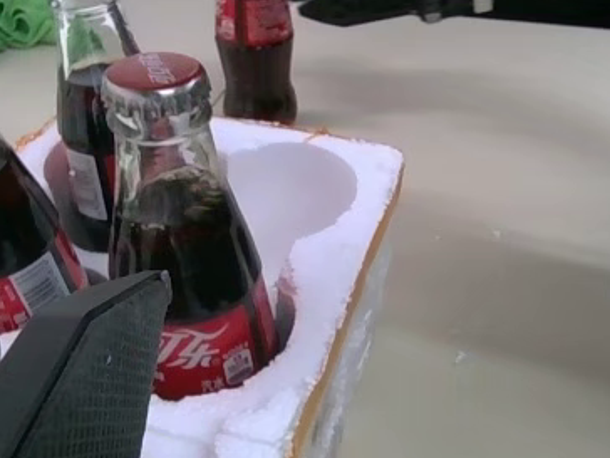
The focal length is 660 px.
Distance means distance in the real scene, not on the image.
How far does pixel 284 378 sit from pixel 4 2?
0.609 metres

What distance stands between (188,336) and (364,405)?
13.6cm

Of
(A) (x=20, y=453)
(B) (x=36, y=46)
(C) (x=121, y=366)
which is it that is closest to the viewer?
(A) (x=20, y=453)

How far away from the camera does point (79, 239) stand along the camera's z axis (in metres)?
0.305

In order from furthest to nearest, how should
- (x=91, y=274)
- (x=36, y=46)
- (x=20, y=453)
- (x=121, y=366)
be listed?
1. (x=36, y=46)
2. (x=91, y=274)
3. (x=121, y=366)
4. (x=20, y=453)

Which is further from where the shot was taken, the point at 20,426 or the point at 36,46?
the point at 36,46

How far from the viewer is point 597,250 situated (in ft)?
1.299

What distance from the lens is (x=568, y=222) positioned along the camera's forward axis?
0.419m

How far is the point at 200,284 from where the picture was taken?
20.1 centimetres

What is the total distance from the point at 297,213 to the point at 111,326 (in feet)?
0.700

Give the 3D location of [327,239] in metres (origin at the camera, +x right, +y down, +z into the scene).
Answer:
(0.009, 0.004, 0.262)

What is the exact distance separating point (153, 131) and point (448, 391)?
0.666ft

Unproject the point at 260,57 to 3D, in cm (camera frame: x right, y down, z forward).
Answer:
(-3.1, -12.2, 47.5)

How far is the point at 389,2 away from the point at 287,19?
10.7cm

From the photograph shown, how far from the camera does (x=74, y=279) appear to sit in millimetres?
253

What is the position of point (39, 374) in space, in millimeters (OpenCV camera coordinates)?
(-27, 15, 68)

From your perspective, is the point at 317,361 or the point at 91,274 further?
the point at 91,274

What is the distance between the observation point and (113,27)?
0.277 metres

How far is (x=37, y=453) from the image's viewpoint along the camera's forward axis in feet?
0.203

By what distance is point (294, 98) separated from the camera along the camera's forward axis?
51.7 cm

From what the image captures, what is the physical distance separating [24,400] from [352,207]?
220mm

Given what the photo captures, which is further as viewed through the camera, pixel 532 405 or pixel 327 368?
pixel 532 405

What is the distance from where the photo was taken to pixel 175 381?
0.211m
